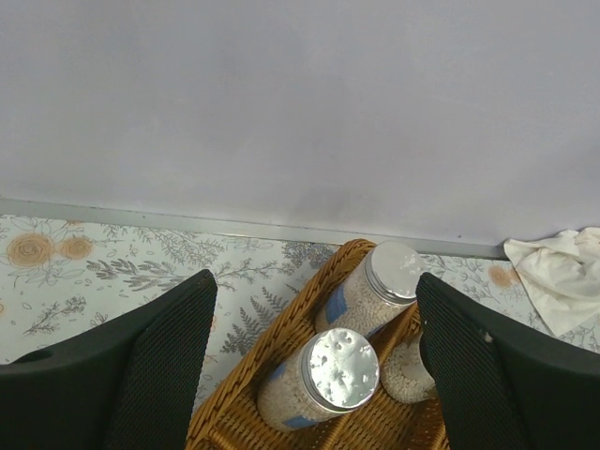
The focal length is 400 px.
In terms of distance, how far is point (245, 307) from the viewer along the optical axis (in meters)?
0.458

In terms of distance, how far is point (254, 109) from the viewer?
381 mm

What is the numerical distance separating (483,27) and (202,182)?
0.319 m

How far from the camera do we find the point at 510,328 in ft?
0.293

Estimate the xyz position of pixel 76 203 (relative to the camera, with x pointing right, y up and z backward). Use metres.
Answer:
(-0.256, 0.024, -0.476)

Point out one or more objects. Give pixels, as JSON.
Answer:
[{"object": "wicker tray", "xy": [229, 417]}]

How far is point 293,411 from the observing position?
0.315m

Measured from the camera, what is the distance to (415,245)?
23.70 inches

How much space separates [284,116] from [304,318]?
221mm

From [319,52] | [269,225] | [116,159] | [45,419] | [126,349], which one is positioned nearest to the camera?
[45,419]

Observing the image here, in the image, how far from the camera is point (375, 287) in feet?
1.110

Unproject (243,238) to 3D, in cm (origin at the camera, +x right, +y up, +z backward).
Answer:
(-6.9, -1.7, -50.7)

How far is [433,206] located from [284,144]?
243 mm

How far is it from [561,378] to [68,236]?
1.576ft

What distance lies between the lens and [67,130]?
1.268ft

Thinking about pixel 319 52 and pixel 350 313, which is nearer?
pixel 319 52

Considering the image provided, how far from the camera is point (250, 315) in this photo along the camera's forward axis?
0.455 m

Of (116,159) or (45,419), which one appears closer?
(45,419)
